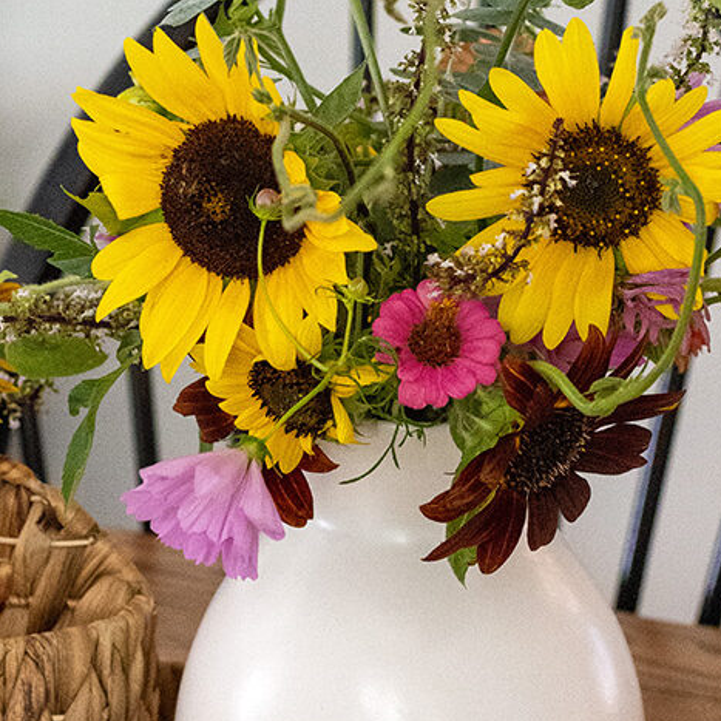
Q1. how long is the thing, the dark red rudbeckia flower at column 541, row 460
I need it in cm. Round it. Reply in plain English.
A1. Taking its longest dimension, the dark red rudbeckia flower at column 541, row 460 measures about 10 cm.

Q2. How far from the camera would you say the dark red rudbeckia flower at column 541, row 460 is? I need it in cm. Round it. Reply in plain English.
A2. The dark red rudbeckia flower at column 541, row 460 has a depth from the camera of 94 cm.

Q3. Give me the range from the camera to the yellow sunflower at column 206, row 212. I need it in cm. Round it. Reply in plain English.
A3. Relative to the camera, the yellow sunflower at column 206, row 212 sits at a depth of 93 cm.

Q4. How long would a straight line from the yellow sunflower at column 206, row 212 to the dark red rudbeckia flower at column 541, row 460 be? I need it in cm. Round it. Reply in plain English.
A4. From the yellow sunflower at column 206, row 212 to the dark red rudbeckia flower at column 541, row 460 it is 14 cm.

